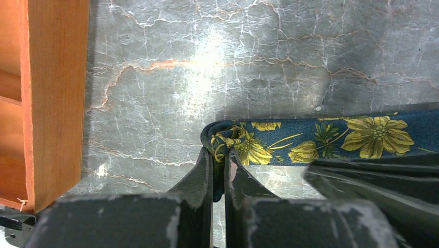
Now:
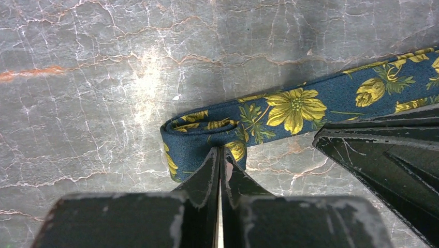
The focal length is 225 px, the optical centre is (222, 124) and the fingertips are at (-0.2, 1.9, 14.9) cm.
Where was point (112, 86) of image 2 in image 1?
[260, 86]
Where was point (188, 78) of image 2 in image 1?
[336, 91]
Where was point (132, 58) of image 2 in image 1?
[287, 63]
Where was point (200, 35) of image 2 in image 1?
[363, 50]
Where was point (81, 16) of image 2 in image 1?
[250, 16]
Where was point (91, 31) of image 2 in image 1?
[256, 31]
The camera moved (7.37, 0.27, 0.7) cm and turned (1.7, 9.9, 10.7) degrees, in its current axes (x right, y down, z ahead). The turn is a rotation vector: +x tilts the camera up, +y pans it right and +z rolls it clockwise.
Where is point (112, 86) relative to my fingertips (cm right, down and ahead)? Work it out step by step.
In image 1: (260, 86)
Lens distortion: small
With the camera's turn undone = (260, 86) rotated by (-1.7, -9.9, -10.7) degrees = (214, 91)
Shift in x = 214 - 112 = 102 px
Pixels from centre = 214 - 222 = -8 px
Depth = (focal length * move right - pixels from centre * move ahead) / shift = (225 * 7.37 - (-8) * 0.7) / 102 = (1658.25 - (-5.6)) / 102 = 1663.85 / 102 = 16.3 cm
Right of the camera = (x - centre x) * depth / focal length = (112 - 222) * 16.3 / 225 = -8.0 cm
Down from the camera = (y - centre y) * depth / focal length = (86 - 124) * 16.3 / 225 = -2.8 cm
From the fingertips = (right, down, depth) - fingertips = (-8.0, -2.8, 16.3) - (-0.2, 1.9, 14.9) = (-7.8, -4.7, 1.4) cm
Between the fingers? no
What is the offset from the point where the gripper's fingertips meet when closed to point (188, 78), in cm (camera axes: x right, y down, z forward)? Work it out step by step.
In image 1: (336, 91)
Lens distortion: small
With the camera's turn undone = (336, 91) rotated by (-1.7, -9.9, -10.7) degrees = (284, 84)
Shift in x = 284 - 188 = 96 px
Pixels from centre = 284 - 222 = 62 px
Depth = (focal length * move right - pixels from centre * move ahead) / shift = (225 * 7.37 - 62 * 0.7) / 96 = (1658.25 - 43.4) / 96 = 1614.85 / 96 = 16.8 cm
Right of the camera = (x - centre x) * depth / focal length = (188 - 222) * 16.8 / 225 = -2.5 cm
Down from the camera = (y - centre y) * depth / focal length = (78 - 124) * 16.8 / 225 = -3.4 cm
From the fingertips = (right, down, depth) - fingertips = (-2.5, -3.4, 16.8) - (-0.2, 1.9, 14.9) = (-2.3, -5.3, 1.9) cm
Between the fingers? no
